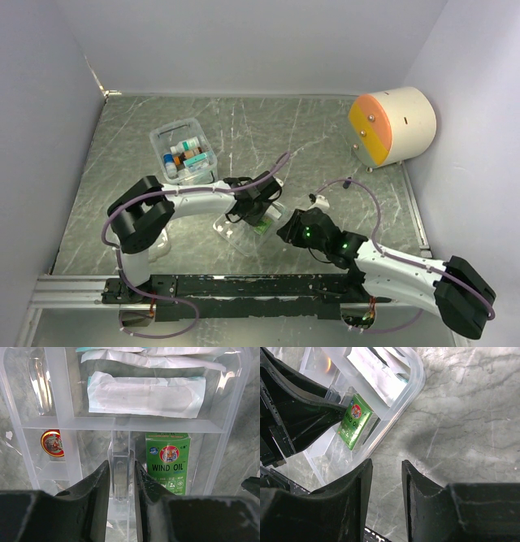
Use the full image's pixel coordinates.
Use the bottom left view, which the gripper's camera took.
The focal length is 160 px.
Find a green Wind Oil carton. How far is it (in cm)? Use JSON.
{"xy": [167, 463], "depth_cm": 12.6}
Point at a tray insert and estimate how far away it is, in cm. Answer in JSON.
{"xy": [141, 423], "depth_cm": 13.2}
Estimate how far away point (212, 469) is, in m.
0.155
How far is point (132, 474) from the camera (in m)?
0.145
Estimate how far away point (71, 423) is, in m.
0.131
